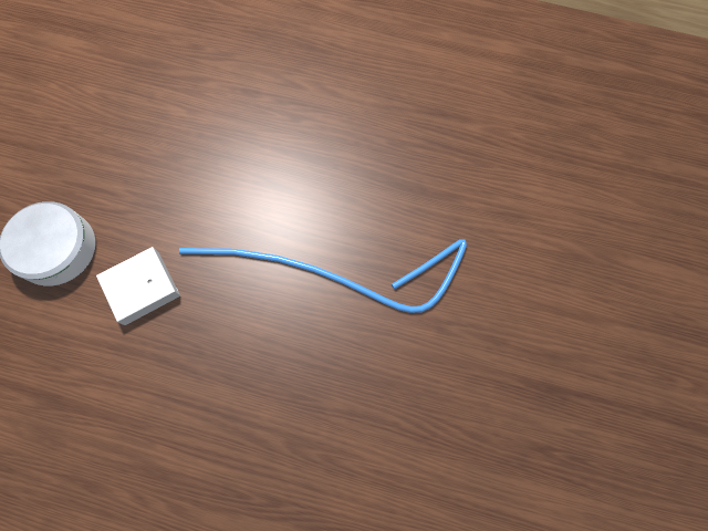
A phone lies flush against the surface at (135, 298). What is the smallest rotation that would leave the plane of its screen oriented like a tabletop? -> 0°.
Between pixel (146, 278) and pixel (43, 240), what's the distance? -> 11.0 cm.
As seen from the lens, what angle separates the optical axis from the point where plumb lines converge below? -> 18°.
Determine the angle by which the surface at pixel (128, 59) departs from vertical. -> 90°.
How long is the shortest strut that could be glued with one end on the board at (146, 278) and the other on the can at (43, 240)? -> 2.3 cm.
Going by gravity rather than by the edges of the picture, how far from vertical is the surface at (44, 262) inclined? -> 90°.
